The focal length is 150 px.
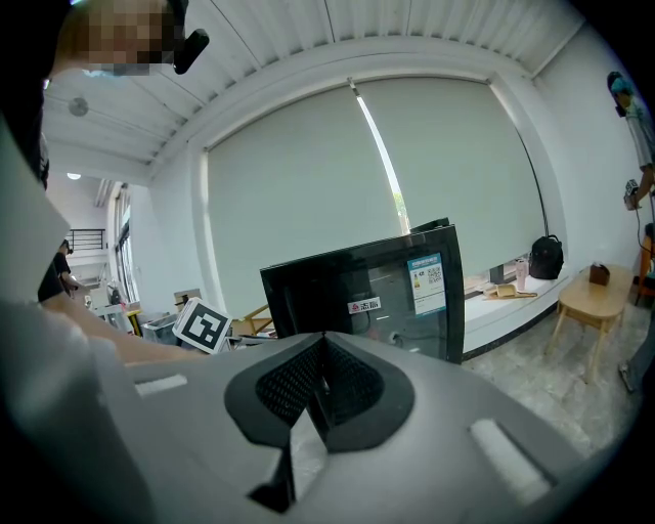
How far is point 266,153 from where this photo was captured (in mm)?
1248

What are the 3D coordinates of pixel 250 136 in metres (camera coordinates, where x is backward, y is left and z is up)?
(-1.281, 0.789, 1.270)

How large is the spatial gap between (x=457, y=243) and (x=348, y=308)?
0.25 m

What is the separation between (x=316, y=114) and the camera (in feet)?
3.70

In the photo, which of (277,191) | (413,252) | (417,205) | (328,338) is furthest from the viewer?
(277,191)

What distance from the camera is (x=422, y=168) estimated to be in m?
0.99

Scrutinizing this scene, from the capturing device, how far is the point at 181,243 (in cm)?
134.7

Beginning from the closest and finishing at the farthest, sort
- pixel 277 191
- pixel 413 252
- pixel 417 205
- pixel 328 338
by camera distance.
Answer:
pixel 328 338 < pixel 413 252 < pixel 417 205 < pixel 277 191

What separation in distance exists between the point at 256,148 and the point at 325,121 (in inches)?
28.24

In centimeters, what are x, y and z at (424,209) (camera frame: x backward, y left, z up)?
(-102.2, -73.9, 36.5)

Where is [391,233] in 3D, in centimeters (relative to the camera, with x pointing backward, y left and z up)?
(-108.8, -48.6, 17.8)

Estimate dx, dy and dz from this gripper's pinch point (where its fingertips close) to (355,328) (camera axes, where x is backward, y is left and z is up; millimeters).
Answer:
(-179, -66, -85)

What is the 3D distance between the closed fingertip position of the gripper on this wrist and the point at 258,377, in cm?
5.8

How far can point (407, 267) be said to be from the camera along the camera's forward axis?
0.27 m

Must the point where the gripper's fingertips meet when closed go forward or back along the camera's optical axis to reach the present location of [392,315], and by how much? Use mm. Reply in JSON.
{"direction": "forward", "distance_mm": 172}

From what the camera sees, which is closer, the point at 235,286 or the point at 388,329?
the point at 388,329

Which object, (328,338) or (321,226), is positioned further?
(321,226)

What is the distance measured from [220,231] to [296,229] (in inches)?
34.09

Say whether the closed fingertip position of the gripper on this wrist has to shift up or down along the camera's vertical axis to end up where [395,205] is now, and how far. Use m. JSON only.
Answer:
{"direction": "up", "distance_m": 0.446}

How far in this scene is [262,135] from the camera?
124.9 cm

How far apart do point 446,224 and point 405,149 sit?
45.71 inches

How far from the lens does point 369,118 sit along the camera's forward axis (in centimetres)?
103.9

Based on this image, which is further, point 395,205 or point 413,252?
point 395,205

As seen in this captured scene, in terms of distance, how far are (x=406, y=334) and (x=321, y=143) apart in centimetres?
143.0

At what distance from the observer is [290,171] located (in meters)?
1.21

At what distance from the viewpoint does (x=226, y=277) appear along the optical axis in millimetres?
1422

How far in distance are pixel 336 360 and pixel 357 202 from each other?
1.17 meters
